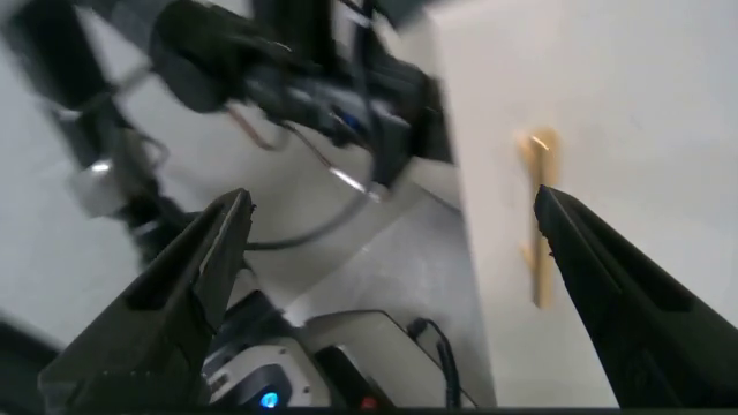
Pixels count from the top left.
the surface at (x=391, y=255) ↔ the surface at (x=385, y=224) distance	107 mm.
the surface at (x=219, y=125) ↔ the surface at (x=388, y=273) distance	575 mm.
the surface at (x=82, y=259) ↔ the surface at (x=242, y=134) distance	412 mm.
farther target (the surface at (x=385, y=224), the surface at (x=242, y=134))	The surface at (x=385, y=224).
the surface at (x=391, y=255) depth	1078 mm.
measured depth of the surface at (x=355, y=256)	1135 mm.
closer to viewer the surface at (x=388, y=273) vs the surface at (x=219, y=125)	The surface at (x=219, y=125).
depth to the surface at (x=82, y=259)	763 mm.
